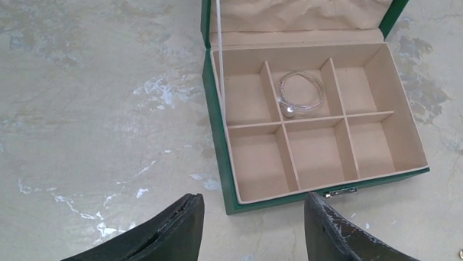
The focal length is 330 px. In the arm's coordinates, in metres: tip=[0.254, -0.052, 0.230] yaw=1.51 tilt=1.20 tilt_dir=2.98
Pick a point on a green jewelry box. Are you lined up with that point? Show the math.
Green jewelry box: at (311, 9)
Going straight down, the gripper lands at: (209, 238)
Gap right in the picture ≈ 0.084 m
Gap up in the picture ≈ 0.234 m
Picture right, in the arm's axes = (cos(yaw), sin(yaw)) = (cos(1.51), sin(1.51)) = (0.061, 0.998)
Picture up, in the arm's axes = (-sin(yaw), cos(yaw)) = (-0.998, 0.061)
Move = gap right × picture right + gap up × picture up = 0.084 × (0.061, 0.998) + 0.234 × (-0.998, 0.061) = (-0.228, 0.098) m
New position = tip + move = (0.254, -0.052) + (-0.228, 0.098) = (0.026, 0.046) m
Distance to move = √((-0.228)² + 0.098²) = 0.248 m
Lined up (within 0.02 m)? 0.248 ≥ 0.02, so no
